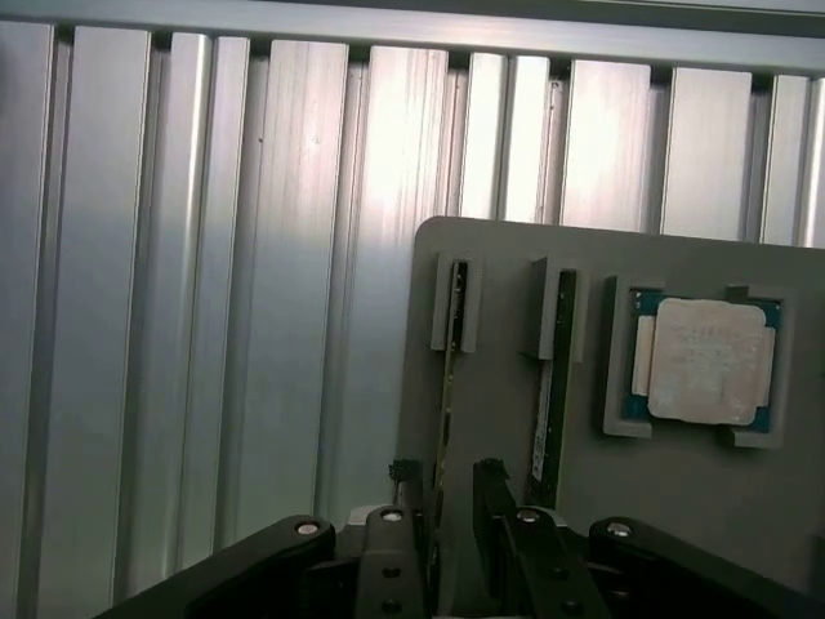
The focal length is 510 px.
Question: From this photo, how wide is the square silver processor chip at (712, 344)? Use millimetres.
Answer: Just about 41 millimetres.

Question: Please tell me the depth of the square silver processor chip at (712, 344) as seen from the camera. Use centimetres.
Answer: Roughly 17.8 centimetres.

